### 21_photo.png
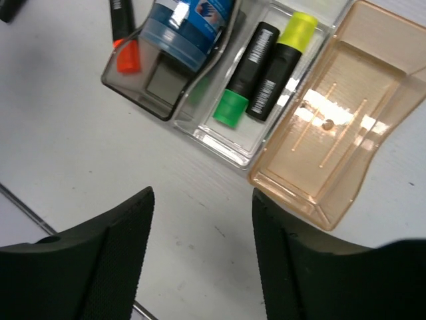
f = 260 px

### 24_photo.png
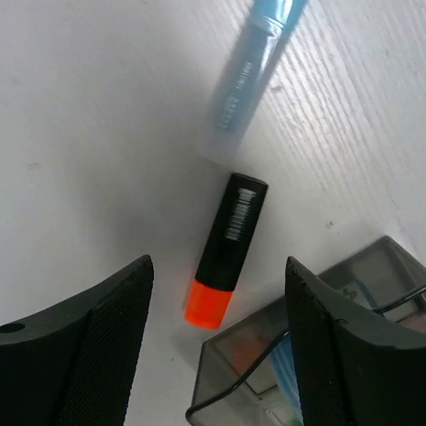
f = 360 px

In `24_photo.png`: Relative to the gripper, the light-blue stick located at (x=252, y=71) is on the right.
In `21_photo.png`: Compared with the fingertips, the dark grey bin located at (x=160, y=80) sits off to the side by 5.6 cm to the left.
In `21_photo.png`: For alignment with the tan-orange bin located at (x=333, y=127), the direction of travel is right.
